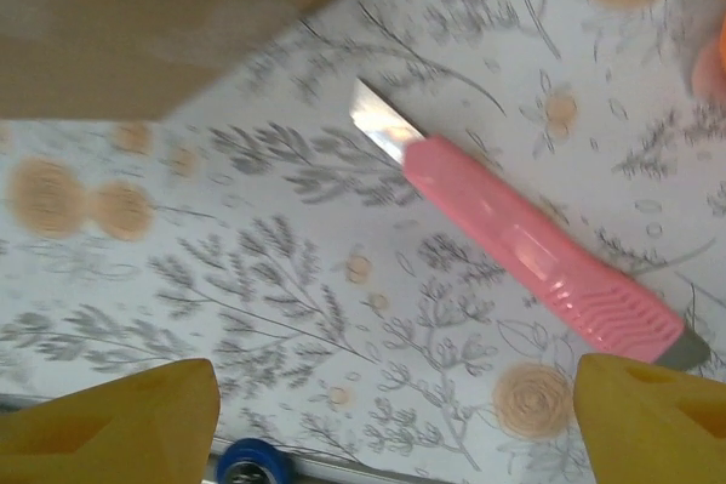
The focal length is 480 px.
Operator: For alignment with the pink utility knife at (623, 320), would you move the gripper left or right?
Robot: Right
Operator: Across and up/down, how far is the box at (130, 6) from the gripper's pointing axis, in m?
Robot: Left: 0.072 m, then up: 0.065 m
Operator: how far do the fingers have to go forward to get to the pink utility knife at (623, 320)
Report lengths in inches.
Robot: Roughly 3.6 in
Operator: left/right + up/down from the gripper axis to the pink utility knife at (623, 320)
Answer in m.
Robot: Right: 0.100 m, then down: 0.061 m
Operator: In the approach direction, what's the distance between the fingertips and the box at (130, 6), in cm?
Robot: Roughly 7.0 cm
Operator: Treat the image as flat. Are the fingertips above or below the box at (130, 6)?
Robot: Below
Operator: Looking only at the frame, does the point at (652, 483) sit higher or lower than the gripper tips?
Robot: Lower
